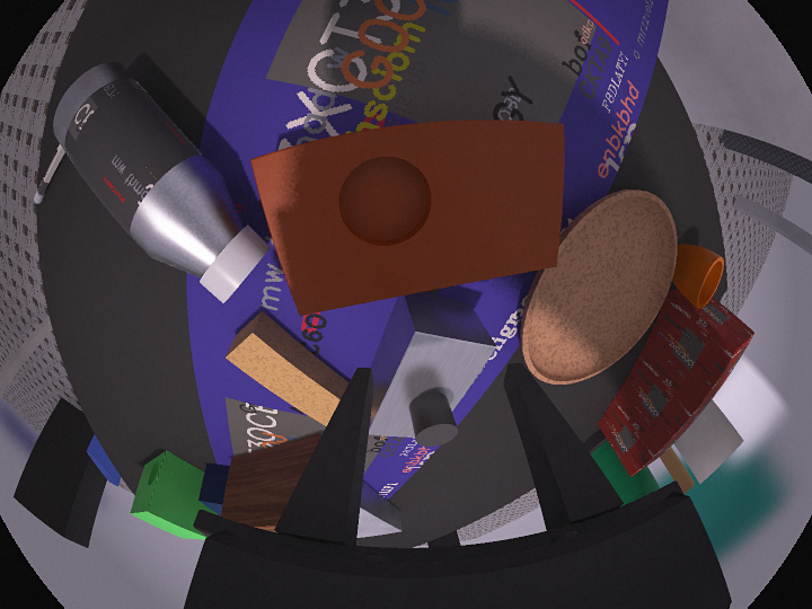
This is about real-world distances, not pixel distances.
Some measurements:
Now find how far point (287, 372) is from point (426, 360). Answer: 73 mm.
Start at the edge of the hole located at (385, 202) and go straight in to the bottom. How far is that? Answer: 6 mm.
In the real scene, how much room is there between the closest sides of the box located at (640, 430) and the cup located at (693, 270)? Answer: 8 mm.
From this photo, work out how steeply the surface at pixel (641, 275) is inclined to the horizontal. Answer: 0 degrees.
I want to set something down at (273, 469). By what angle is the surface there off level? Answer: 90 degrees.
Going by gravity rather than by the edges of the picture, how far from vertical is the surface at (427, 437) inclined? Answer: 90 degrees.
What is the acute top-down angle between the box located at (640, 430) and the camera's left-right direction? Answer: 87 degrees.
